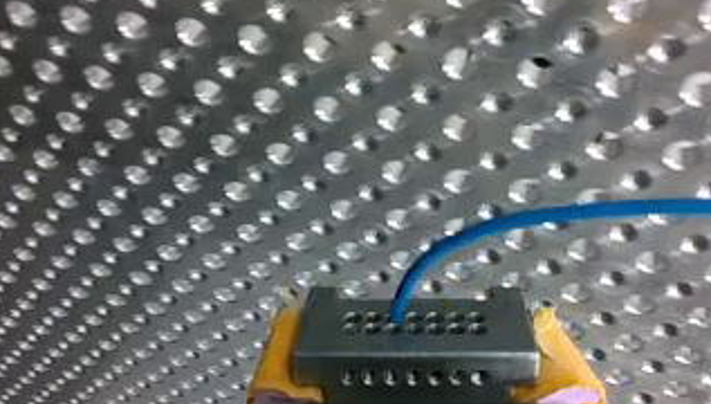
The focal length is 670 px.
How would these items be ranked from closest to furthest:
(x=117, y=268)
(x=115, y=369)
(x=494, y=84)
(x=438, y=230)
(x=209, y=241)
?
1. (x=494, y=84)
2. (x=438, y=230)
3. (x=209, y=241)
4. (x=117, y=268)
5. (x=115, y=369)

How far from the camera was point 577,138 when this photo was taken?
0.601ft

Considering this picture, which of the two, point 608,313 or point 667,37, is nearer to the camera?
point 667,37

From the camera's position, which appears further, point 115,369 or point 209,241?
point 115,369

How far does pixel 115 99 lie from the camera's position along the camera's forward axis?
233 millimetres

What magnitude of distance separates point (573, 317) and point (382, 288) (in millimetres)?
70

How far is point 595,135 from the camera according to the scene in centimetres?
18.1

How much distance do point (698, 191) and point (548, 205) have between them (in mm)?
42

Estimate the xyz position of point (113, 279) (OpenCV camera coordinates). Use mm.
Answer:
(-108, 35, 309)

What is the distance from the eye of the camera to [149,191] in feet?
0.849

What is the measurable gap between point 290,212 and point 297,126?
0.125 ft

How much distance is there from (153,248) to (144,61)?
3.59 inches

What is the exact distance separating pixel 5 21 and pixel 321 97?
0.106 meters

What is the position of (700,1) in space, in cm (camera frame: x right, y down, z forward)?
(7.8, -4.5, 15.1)

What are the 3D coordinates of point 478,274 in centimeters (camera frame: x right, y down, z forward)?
(4.3, 2.5, 23.0)

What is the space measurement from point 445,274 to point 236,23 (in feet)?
0.350

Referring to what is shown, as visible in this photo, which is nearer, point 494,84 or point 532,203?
point 494,84

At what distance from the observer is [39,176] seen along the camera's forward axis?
0.917 ft

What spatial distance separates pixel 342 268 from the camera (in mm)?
251

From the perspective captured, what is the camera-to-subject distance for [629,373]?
239 mm

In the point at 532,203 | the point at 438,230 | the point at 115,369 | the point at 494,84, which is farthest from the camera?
the point at 115,369

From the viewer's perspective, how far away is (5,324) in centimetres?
37.2

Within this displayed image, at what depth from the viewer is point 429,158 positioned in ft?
0.671
